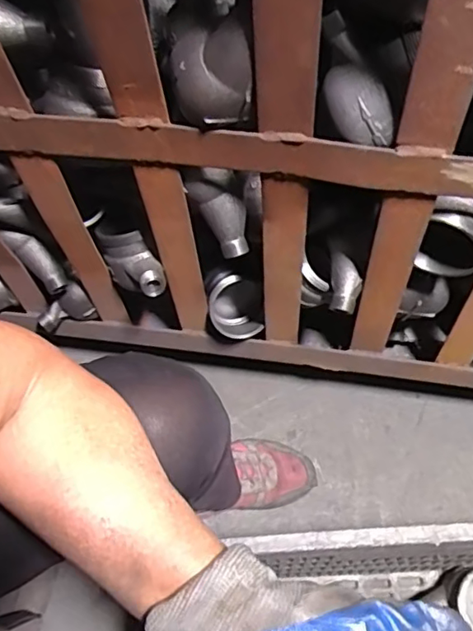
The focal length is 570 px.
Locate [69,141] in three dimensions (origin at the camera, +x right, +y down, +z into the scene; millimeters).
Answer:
(-134, -140, 454)

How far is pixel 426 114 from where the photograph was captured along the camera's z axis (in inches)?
14.92

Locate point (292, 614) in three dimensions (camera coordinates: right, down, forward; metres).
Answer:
(0.028, 0.148, 0.286)

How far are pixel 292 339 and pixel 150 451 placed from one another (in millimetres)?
389

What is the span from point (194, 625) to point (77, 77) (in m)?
0.392

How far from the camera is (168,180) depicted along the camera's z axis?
48.9cm

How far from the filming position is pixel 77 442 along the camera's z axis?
1.079 ft

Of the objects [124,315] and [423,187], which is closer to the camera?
[423,187]

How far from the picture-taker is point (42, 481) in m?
0.318

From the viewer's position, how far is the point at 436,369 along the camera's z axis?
706 millimetres

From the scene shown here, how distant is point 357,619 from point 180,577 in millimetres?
91

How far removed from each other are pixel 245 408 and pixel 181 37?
55.0cm

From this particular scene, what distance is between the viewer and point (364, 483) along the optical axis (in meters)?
0.779

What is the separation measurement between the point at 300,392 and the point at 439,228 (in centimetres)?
40.9

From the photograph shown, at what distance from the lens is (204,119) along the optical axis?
410mm

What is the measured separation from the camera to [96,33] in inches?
16.33

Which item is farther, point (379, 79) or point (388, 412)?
point (388, 412)

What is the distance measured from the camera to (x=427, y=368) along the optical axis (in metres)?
0.707

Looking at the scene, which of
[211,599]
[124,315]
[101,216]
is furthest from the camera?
[124,315]

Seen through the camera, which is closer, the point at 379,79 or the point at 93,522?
the point at 93,522

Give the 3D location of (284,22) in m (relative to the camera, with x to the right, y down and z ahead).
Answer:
(0.029, -0.177, 0.338)

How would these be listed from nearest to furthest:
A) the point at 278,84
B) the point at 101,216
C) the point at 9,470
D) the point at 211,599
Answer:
the point at 211,599
the point at 9,470
the point at 278,84
the point at 101,216

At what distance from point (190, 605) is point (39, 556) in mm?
163
